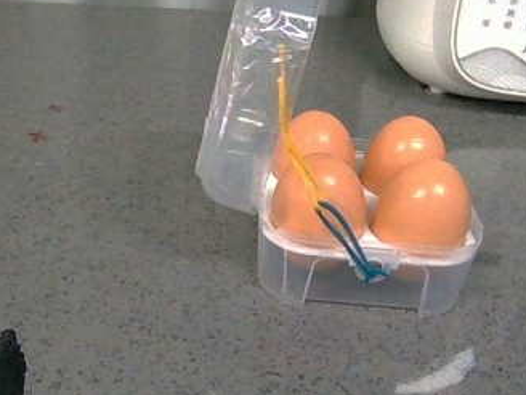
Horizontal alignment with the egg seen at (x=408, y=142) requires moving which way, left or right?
right
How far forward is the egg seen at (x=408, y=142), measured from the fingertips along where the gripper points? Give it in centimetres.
about 20.4 cm
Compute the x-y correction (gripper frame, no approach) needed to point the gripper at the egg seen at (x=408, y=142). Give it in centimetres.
7.8 cm right, 5.1 cm down
